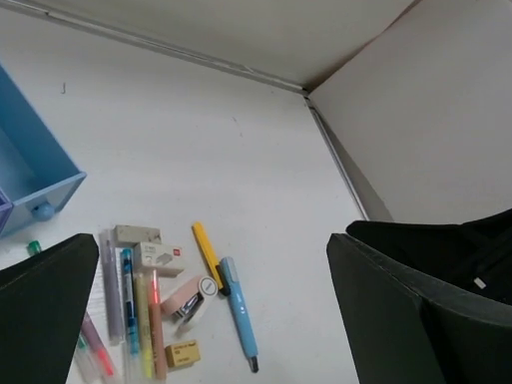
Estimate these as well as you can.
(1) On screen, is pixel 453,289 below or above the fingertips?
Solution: Pixel 453,289 appears below the fingertips in the picture.
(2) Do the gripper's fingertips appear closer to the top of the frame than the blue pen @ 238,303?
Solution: Yes.
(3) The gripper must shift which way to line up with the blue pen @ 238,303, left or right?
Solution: Pretty sure it's right.
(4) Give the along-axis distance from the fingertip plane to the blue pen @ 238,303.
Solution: That'd be 12.1 centimeters.
